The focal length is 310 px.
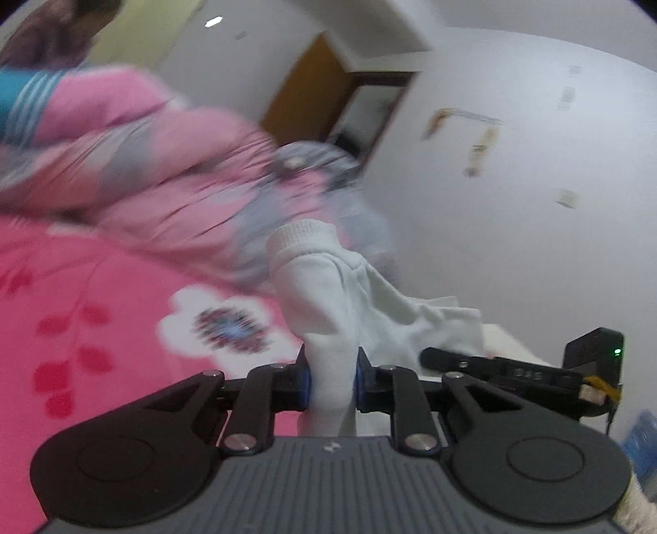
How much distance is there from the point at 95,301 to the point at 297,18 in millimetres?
2692

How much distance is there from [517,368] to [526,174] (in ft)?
4.947

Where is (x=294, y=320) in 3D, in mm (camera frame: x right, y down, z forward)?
(-14, 16, 120)

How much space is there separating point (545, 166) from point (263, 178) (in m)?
1.385

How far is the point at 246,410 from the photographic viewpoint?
2.89 inches

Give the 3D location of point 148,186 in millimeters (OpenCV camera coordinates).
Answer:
(-390, -201, 548)

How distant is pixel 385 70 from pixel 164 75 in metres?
1.757

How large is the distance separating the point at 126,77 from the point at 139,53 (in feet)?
4.476

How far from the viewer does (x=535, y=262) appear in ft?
3.961

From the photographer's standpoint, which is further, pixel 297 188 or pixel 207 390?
pixel 297 188

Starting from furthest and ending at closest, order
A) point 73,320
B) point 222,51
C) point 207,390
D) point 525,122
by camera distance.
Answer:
point 222,51, point 525,122, point 73,320, point 207,390

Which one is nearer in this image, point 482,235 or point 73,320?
point 73,320

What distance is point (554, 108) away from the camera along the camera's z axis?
1.174m

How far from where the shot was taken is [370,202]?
75.45 inches

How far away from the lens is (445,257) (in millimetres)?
1529

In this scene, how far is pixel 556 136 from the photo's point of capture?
1.169 m

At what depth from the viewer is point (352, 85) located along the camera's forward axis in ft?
7.506

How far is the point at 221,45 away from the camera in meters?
1.689

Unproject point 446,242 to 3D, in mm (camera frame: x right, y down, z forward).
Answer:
(615, -198, 1537)

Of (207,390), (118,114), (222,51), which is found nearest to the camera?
(207,390)

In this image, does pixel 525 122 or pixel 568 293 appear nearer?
pixel 568 293

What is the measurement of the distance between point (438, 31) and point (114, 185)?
259.3 cm

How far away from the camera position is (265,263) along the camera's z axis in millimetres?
632
